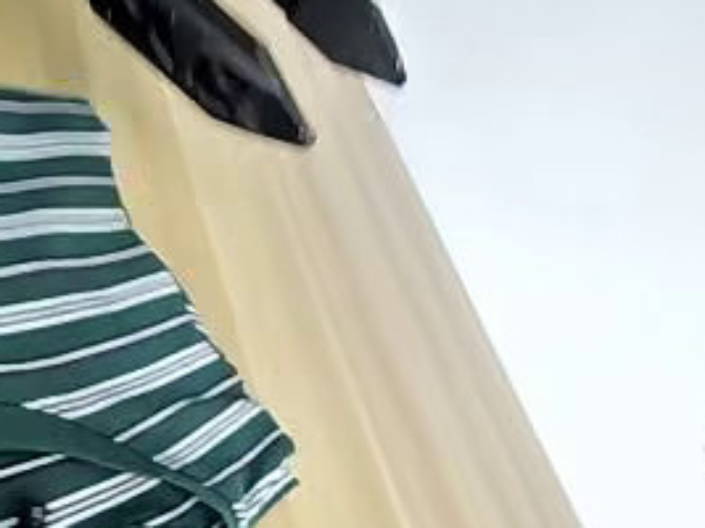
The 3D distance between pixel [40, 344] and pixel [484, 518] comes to 360 mm.
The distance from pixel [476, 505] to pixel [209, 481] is 279 mm.
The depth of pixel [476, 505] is 541 mm.
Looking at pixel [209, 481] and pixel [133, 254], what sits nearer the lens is pixel [209, 481].
